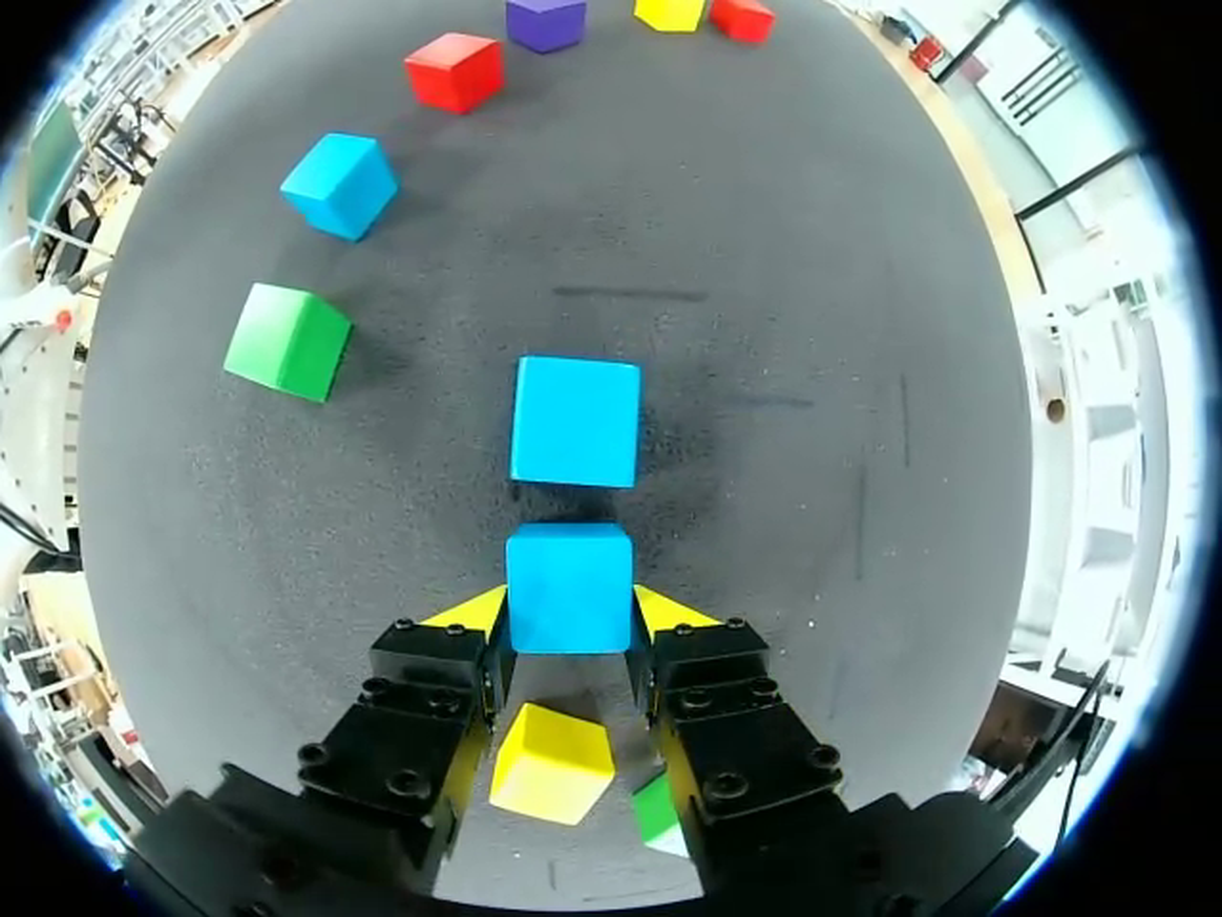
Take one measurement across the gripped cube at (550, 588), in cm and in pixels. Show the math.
True span: about 2.9 cm
Opposite edges: (506, 588), (632, 588)
Span in the image = 632 - 506 = 126 px
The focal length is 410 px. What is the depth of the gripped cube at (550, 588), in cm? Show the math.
Distance = focal length * true span / span in the image = 410 * 2.9 / 126 = 9.4 cm
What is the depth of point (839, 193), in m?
0.14
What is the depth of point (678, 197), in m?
0.13
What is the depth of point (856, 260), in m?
0.14
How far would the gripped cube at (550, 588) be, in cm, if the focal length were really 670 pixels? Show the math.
Distance = focal length * true span / span in the image = 670 * 2.9 / 126 = 15.4 cm
